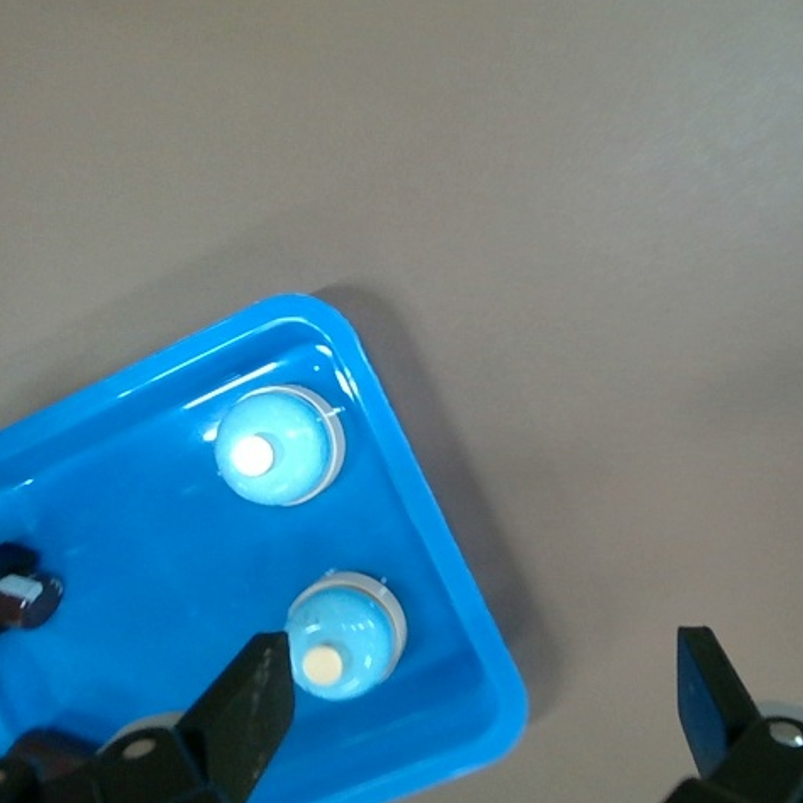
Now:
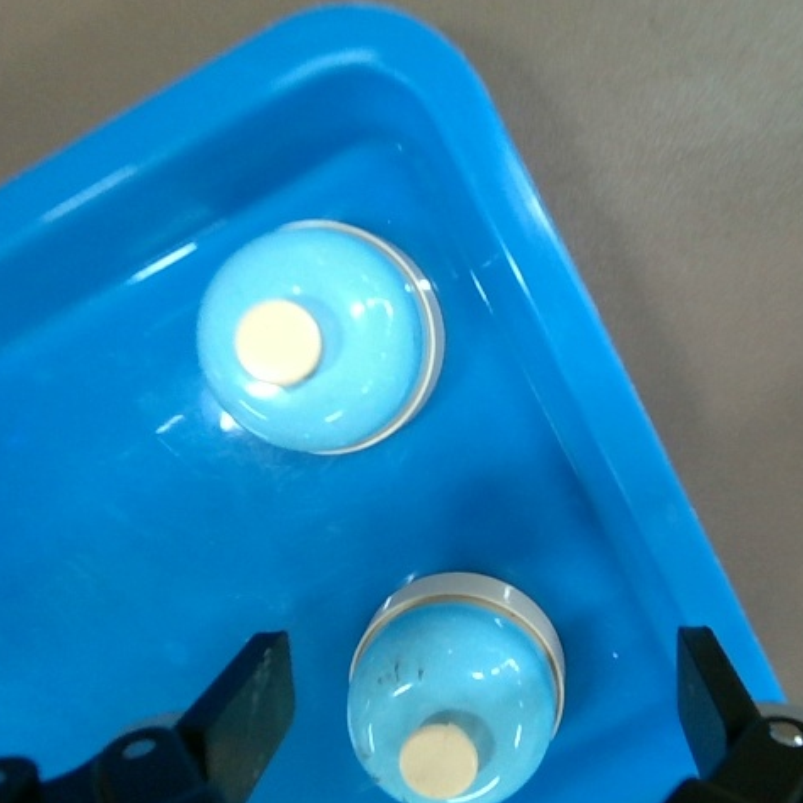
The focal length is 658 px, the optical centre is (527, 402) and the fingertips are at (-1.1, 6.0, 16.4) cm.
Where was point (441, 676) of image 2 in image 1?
[328, 624]
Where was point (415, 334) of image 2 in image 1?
[324, 444]
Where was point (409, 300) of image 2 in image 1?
[319, 426]
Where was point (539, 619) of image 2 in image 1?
[390, 600]
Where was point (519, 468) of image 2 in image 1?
[382, 515]
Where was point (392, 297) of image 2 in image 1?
[311, 426]
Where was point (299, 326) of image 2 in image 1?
[262, 448]
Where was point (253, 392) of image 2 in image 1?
[240, 478]
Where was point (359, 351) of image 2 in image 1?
[293, 456]
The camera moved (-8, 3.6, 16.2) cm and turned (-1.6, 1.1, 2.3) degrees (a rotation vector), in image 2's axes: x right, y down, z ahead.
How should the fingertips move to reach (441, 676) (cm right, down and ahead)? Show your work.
Same point in image 1: (328, 624)
Lens distortion: small
Corrected for the turn = (328, 624) rotated by (1.6, -1.1, -2.3) degrees = (325, 613)
Shift in x = 325 - 441 = -116 px
Pixels from centre = 325 - 527 = -202 px
Depth = (focal length * move right - pixels from centre * move ahead) / shift = (658 * (-8) - (-202) * 16.2) / (-116) = (-5264 - (-3272.4)) / (-116) = -1991.6 / (-116) = 17.2 cm
Right of the camera = (x - centre x) * depth / focal length = (441 - 527) * 17.2 / 658 = -2.2 cm
Down from the camera = (y - centre y) * depth / focal length = (676 - 402) * 17.2 / 658 = 7.2 cm
Offset = (right, down, depth) - fingertips = (-2.2, 7.2, 17.2) - (-1.1, 6.0, 16.4) = (-1.1, 1.2, 0.8) cm
Between the fingers? maybe
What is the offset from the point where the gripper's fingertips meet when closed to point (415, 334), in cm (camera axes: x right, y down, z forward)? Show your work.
Same point in image 1: (324, 444)
Lens distortion: small
Corrected for the turn = (324, 444) rotated by (1.6, -1.1, -2.3) degrees = (312, 434)
Shift in x = 312 - 415 = -103 px
Pixels from centre = 312 - 527 = -215 px
Depth = (focal length * move right - pixels from centre * move ahead) / shift = (658 * (-8) - (-215) * 16.2) / (-103) = (-5264 - (-3483)) / (-103) = -1781 / (-103) = 17.3 cm
Right of the camera = (x - centre x) * depth / focal length = (415 - 527) * 17.3 / 658 = -2.9 cm
Down from the camera = (y - centre y) * depth / focal length = (334 - 402) * 17.3 / 658 = -1.8 cm
Offset = (right, down, depth) - fingertips = (-2.9, -1.8, 17.3) - (-1.1, 6.0, 16.4) = (-1.8, -7.8, 0.9) cm
Between the fingers? no
